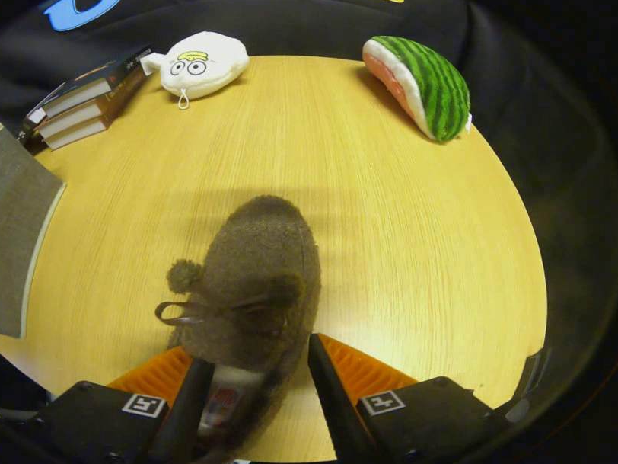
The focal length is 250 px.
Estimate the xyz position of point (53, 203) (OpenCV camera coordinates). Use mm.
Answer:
(-358, -53, 212)

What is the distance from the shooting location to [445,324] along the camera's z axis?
0.614 feet

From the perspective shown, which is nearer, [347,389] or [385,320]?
[347,389]

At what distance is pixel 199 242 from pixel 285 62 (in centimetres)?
51.5

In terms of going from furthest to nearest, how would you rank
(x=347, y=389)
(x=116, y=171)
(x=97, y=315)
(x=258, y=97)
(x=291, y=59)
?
(x=291, y=59), (x=258, y=97), (x=116, y=171), (x=97, y=315), (x=347, y=389)

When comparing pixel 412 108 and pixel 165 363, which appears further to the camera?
pixel 412 108

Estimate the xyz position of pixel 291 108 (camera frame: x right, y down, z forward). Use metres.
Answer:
(-0.018, -0.214, 0.335)

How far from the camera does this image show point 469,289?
0.203 m

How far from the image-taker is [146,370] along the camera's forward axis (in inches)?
3.17

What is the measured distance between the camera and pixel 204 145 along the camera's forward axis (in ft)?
0.950

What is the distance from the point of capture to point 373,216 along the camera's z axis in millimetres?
241

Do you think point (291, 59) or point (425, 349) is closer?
point (425, 349)

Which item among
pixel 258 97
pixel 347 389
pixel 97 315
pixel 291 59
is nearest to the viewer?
pixel 347 389

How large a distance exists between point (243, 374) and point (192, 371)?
1.14 inches

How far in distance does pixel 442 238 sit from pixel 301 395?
0.209 meters

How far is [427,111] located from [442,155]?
71mm

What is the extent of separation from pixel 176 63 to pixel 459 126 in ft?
1.424

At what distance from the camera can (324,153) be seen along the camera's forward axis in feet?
0.930

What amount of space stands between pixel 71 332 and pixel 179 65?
0.452m

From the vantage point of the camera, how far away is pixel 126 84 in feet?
1.017

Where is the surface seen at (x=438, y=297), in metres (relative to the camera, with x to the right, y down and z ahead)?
(0.121, 0.066, 0.200)

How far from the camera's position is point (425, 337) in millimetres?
182

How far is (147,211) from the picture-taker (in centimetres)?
23.5
